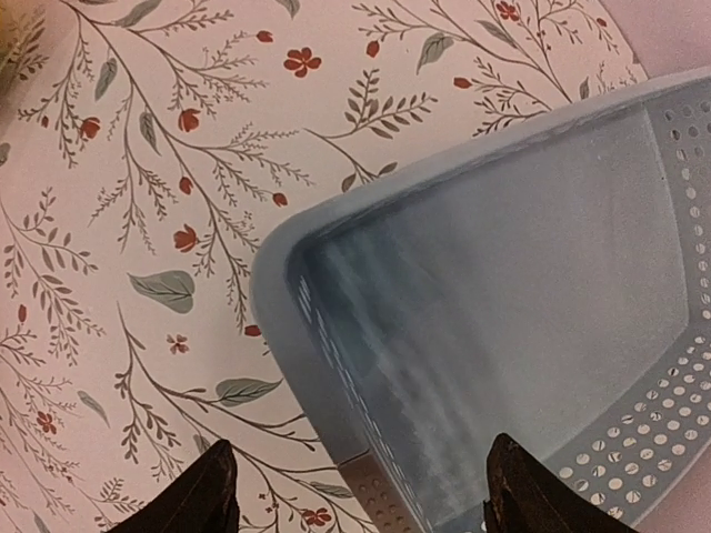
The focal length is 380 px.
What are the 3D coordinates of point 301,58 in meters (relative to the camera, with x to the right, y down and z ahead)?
(-0.027, -0.100, 0.163)

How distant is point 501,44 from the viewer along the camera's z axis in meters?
0.18

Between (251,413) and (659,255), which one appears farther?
(659,255)

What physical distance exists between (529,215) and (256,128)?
5.87 inches

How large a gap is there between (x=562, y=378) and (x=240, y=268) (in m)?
0.20

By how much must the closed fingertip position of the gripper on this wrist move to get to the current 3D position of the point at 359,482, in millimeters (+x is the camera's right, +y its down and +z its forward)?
(-1, 9, 2)

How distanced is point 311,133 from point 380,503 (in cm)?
15.2

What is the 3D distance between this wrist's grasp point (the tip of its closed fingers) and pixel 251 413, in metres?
0.10

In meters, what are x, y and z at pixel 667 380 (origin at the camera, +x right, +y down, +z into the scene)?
(0.236, 0.088, 0.212)

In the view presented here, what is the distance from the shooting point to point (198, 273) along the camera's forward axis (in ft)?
0.53

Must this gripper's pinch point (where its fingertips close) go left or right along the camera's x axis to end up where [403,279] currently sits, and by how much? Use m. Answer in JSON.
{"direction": "right", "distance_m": 0.021}

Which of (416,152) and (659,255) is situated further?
(659,255)

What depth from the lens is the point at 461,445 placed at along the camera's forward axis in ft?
0.64

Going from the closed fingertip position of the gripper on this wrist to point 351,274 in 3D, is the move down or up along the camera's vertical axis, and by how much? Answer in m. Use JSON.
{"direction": "up", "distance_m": 0.048}

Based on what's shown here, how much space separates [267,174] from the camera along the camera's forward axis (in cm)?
16.5

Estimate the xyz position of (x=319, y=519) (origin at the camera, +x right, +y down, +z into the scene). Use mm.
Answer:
(-22, 146, 183)

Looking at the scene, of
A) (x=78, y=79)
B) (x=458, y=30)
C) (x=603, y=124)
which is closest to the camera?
(x=78, y=79)

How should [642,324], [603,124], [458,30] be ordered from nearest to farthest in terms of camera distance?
[458,30] → [603,124] → [642,324]

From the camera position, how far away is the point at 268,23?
15.8 cm

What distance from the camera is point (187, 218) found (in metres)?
0.16

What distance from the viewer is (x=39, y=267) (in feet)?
0.47

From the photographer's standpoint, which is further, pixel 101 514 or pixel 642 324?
pixel 642 324

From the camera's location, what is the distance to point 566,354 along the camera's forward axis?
0.679ft

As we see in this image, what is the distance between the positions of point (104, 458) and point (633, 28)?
1.478 ft

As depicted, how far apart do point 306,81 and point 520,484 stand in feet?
0.58

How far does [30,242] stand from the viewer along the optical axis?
14.2 cm

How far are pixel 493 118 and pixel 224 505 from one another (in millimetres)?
207
